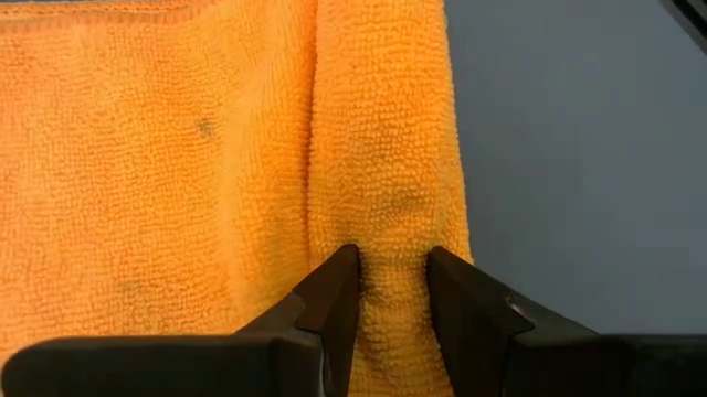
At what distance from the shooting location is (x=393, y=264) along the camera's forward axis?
106mm

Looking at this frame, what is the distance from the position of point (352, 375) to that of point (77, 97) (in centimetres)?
14.0

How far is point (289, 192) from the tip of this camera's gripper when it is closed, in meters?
0.041

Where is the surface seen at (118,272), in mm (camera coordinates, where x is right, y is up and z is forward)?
(-81, -24, 121)

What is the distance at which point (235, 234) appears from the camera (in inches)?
4.70

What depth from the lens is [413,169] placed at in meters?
0.105

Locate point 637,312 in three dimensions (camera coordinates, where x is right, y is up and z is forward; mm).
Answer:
(103, -41, 129)

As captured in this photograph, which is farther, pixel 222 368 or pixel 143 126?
pixel 143 126

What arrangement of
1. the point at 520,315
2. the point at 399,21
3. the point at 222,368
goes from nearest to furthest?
the point at 222,368 → the point at 520,315 → the point at 399,21

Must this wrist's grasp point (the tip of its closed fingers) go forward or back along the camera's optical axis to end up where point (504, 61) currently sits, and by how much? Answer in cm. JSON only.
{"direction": "forward", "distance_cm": 3.9}

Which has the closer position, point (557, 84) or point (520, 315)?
point (520, 315)

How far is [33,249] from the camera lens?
0.122 meters

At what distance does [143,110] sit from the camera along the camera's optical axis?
0.132m

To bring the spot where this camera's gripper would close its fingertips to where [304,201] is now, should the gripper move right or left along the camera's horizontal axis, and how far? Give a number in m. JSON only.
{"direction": "left", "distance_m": 0.028}

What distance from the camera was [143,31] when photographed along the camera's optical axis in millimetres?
138

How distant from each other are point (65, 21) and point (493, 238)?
0.603ft

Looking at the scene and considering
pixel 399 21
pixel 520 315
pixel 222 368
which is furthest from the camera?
pixel 399 21

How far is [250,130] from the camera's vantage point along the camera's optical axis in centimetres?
12.4

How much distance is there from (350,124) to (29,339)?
0.413ft

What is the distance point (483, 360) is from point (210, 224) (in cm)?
9.8

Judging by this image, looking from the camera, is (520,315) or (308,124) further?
(308,124)

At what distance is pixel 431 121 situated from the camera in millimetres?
107

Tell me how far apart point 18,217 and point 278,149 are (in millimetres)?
95

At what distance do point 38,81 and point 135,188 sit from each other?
0.058 m

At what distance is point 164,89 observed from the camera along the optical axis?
0.135 metres

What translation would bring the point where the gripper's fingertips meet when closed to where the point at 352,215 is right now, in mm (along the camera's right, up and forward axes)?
(-11, 15, 1)

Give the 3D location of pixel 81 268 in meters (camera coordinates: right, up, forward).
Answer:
(-0.094, -0.023, 0.121)
